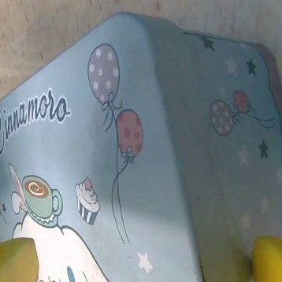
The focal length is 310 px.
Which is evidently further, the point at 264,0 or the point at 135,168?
the point at 264,0

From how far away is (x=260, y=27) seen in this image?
13.0 centimetres

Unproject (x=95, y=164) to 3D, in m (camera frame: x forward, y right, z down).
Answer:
(0.103, -0.015, 0.008)

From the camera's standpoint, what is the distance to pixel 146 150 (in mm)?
85

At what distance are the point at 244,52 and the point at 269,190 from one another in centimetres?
5.1

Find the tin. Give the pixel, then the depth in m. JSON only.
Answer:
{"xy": [145, 143], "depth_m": 0.085}

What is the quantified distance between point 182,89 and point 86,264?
2.96 inches

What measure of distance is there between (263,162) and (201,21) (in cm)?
7.9

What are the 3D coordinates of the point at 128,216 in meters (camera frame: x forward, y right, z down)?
(0.094, -0.004, 0.023)

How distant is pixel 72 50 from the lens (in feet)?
0.35

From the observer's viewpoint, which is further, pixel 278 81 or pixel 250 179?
pixel 278 81

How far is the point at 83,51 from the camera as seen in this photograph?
10.1 cm

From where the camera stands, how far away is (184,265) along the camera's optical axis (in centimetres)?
7.9

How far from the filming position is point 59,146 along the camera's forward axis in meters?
0.12

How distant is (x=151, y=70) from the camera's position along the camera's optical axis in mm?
81

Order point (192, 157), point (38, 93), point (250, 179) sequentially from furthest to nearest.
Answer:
point (38, 93), point (250, 179), point (192, 157)

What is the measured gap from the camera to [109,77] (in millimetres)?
93

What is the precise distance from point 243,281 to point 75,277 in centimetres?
6.7
